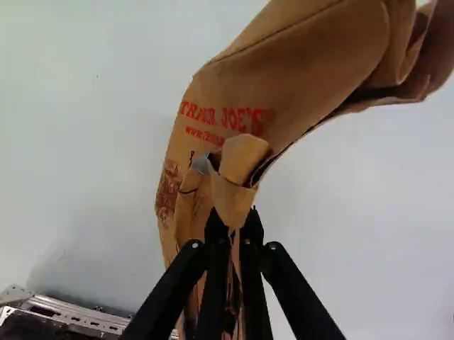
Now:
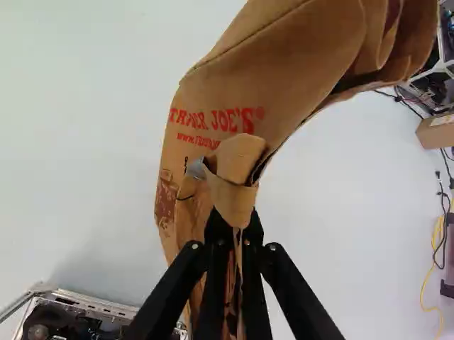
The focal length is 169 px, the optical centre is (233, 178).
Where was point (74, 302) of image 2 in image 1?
[54, 313]
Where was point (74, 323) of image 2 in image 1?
[53, 338]
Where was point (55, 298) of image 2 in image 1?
[31, 307]
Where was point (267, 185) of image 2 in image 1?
[304, 173]
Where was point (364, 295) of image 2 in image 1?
[397, 305]
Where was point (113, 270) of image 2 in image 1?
[103, 272]
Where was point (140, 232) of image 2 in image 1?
[134, 228]
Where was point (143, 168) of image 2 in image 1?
[136, 142]
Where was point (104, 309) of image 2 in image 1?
[91, 323]
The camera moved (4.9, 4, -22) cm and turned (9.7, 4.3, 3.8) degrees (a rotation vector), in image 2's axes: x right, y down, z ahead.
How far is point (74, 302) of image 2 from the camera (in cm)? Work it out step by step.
Match in image 1: (54, 313)
Lens distortion: too large to triangulate
Estimated depth ≈ 53.3 cm
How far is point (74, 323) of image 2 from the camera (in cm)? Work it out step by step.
Match in image 1: (53, 338)
Lens distortion: too large to triangulate
Estimated depth ≈ 49.0 cm
